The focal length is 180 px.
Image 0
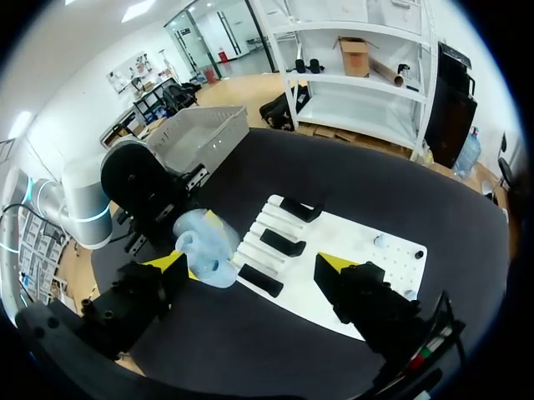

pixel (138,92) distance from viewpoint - 2.930 m
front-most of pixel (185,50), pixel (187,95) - pixel (187,95)
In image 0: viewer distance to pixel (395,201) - 0.235 m
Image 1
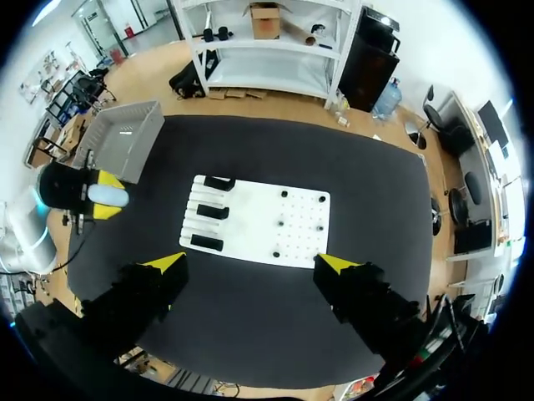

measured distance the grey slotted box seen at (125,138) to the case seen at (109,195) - 0.456 m
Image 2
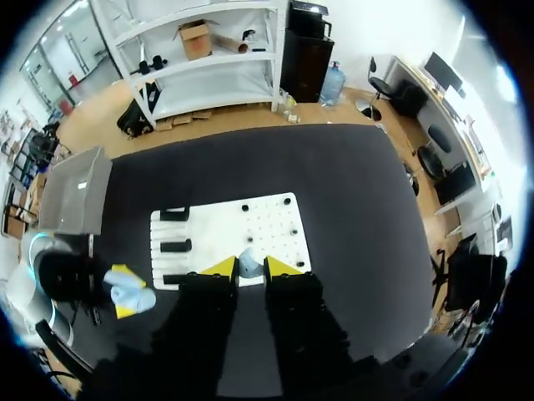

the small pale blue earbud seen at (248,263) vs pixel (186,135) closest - the small pale blue earbud seen at (248,263)
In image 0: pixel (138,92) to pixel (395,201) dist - 4.676 m
